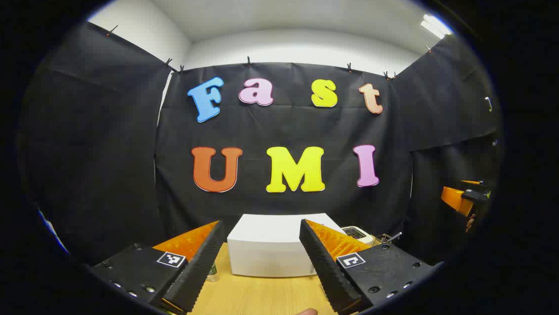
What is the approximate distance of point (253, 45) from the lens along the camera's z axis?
129.4cm

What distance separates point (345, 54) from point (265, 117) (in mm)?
1010

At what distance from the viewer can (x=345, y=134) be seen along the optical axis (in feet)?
3.02

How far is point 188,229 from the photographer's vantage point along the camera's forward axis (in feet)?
2.54

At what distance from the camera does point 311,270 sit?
434 mm

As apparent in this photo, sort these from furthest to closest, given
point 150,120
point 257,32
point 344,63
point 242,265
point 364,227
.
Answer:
point 257,32
point 344,63
point 364,227
point 150,120
point 242,265

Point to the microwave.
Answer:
(271,249)

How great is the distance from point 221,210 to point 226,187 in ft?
0.52

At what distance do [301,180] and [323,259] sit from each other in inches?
32.00

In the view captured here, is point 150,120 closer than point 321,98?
Yes

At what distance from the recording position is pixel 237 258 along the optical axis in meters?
0.41

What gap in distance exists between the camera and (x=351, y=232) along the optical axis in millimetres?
616

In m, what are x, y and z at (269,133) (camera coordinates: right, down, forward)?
(-0.056, -0.156, 0.915)

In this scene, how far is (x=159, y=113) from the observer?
79.9cm

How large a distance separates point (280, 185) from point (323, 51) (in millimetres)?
1288

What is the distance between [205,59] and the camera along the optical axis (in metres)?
1.27

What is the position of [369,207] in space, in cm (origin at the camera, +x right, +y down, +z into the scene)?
(56.0, 35.1, 83.8)

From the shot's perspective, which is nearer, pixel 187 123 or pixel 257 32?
pixel 187 123

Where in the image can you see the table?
[259,299]
